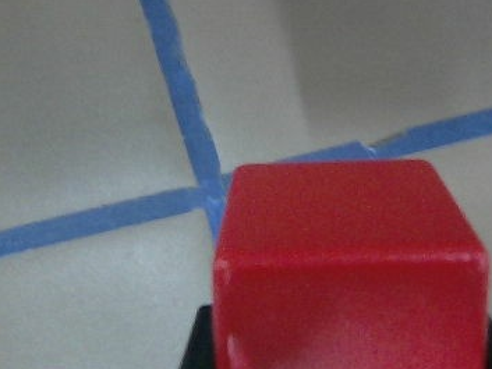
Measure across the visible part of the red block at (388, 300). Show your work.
Real size ≈ 5.0 cm
Edge pixels: (213, 300), (485, 300)
Apparent size = 485 − 213 = 272 px
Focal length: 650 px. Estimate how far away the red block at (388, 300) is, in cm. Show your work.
Depth = focal length × real size / apparent size = 650 × 5.0 / 272 = 11.9 cm
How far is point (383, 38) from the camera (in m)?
0.213
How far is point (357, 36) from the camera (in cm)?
21.2
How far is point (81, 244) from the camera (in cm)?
23.3
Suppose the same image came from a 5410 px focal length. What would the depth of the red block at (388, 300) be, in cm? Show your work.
Depth = focal length × real size / apparent size = 5410 × 5.0 / 272 = 99.4 cm
